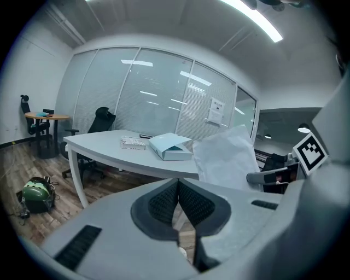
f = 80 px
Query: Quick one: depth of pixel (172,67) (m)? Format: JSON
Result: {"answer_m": 1.22}
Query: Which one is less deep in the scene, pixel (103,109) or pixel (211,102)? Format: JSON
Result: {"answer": "pixel (103,109)"}
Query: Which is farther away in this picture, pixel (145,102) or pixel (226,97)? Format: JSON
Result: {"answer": "pixel (226,97)"}
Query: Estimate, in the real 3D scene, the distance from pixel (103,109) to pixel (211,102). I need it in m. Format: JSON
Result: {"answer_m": 1.86}
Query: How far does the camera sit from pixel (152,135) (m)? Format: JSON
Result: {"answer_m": 1.35}
